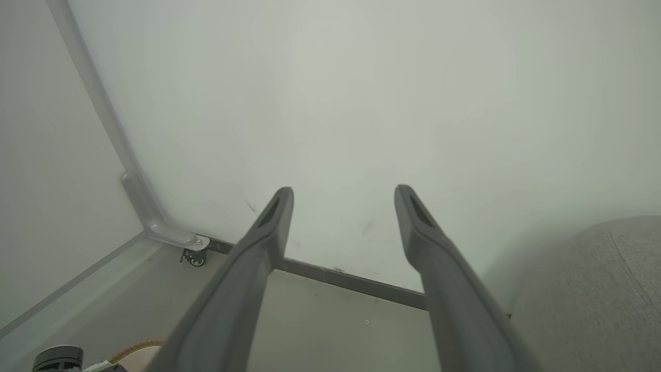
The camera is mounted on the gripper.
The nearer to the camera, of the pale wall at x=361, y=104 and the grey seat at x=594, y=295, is the grey seat.
